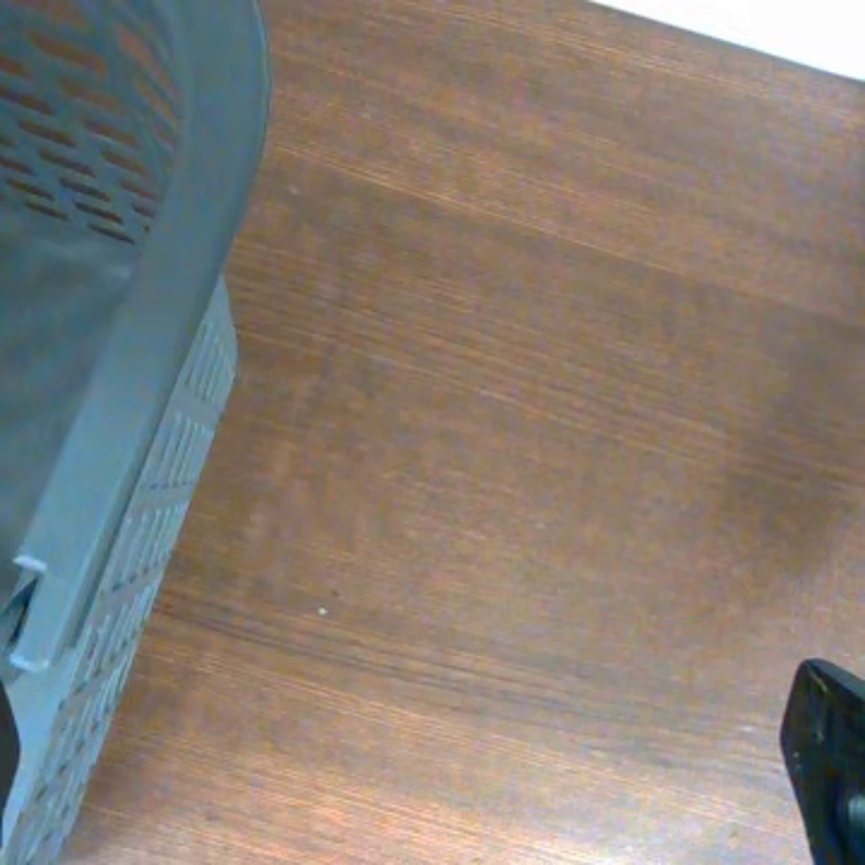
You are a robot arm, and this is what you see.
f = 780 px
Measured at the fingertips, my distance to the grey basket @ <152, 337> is 96 mm.
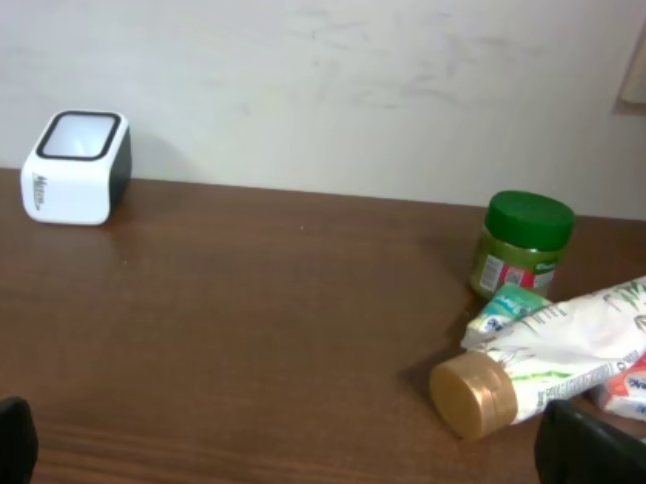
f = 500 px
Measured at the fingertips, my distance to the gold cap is 226 mm.
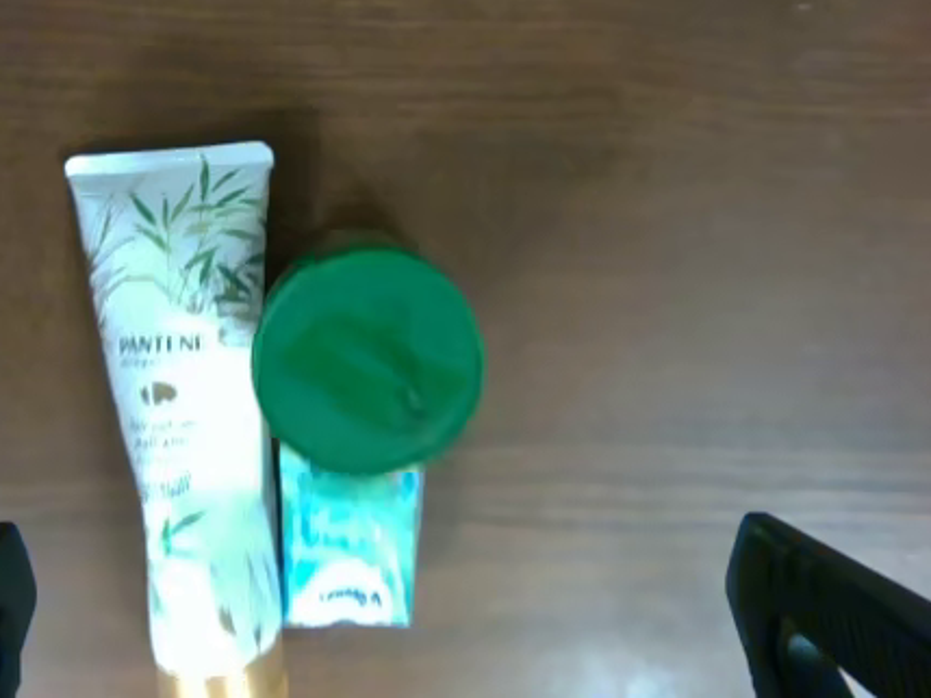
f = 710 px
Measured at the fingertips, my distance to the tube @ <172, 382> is 159 mm.
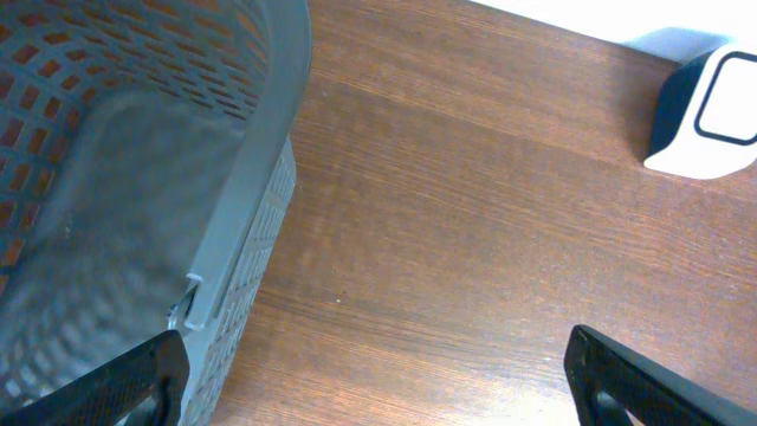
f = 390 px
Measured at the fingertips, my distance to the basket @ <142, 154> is 422 mm.
